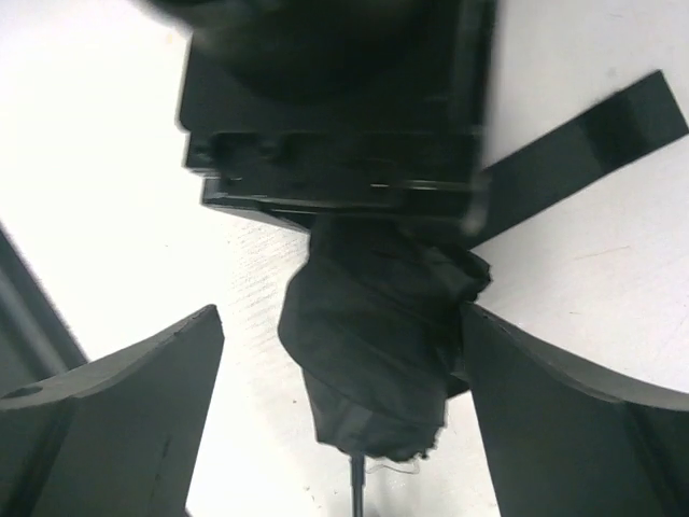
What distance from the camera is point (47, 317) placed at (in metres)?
0.239

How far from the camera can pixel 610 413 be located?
0.212 ft

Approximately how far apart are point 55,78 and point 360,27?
0.665 ft

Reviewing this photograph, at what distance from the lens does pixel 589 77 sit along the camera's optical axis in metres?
0.181

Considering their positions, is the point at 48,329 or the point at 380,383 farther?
the point at 48,329

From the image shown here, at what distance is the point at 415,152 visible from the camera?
95 millimetres

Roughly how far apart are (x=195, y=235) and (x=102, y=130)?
0.070 metres

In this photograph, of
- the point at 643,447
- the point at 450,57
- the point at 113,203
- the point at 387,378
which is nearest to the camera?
the point at 643,447

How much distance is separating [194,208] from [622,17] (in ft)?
0.694

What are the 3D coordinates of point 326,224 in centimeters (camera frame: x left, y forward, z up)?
(0.7, 15.2, 1.4)

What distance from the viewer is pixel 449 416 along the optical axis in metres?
0.224

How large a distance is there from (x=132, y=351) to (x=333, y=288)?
0.072 m

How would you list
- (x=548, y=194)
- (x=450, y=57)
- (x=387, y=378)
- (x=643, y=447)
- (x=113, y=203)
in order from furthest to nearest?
(x=113, y=203), (x=548, y=194), (x=387, y=378), (x=450, y=57), (x=643, y=447)

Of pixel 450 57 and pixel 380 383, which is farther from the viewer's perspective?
pixel 380 383

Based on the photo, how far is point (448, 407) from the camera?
223mm

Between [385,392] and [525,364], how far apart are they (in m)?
0.066

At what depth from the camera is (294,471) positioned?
24.3 centimetres

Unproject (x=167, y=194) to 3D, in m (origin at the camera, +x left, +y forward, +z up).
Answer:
(0.092, 0.215, 0.036)

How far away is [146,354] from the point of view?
0.304 feet

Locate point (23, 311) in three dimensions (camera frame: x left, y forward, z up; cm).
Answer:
(18.7, 24.1, -2.7)

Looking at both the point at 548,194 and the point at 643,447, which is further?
the point at 548,194

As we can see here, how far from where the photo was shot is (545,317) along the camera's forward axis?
0.206m

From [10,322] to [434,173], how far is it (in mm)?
268
